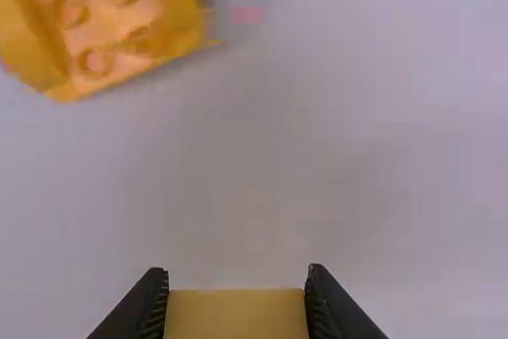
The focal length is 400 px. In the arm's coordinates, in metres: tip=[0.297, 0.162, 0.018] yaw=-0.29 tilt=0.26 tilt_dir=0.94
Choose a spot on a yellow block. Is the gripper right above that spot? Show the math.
Yellow block: at (234, 335)
Spot straight below the gripper: (235, 288)
Error right in the image ≈ -0.001 m
Error up in the image ≈ -0.003 m
Image right, in the arm's axes = (cos(yaw), sin(yaw)) = (cos(-0.29), sin(-0.29)) = (0.958, -0.286)
Image up, in the arm's axes = (-sin(yaw), cos(yaw)) = (0.286, 0.958)
Move = error right · image right + error up · image up = -0.001 · (0.958, -0.286) + (-0.003) · (0.286, 0.958) = (-0.002, -0.003) m
Goal = tip + move = (0.297, 0.162) + (-0.002, -0.003) = (0.295, 0.159) m
Length of the move = √((-0.002)² + (-0.003)²) = 0.004 m
Lined up (within 0.02 m)? 0.004 < 0.02, so yes
